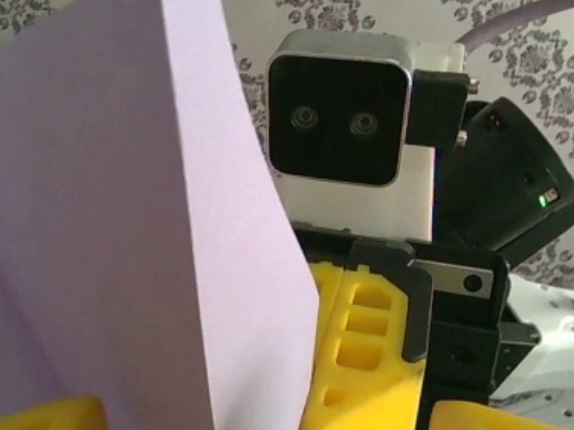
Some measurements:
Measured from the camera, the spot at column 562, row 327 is 350 mm away.
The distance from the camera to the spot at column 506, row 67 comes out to 664 mm.
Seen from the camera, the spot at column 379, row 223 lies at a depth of 215 mm.
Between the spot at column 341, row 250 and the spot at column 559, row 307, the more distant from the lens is the spot at column 559, row 307.
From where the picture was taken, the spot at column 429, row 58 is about 181 mm away.
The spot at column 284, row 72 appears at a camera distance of 181 mm.
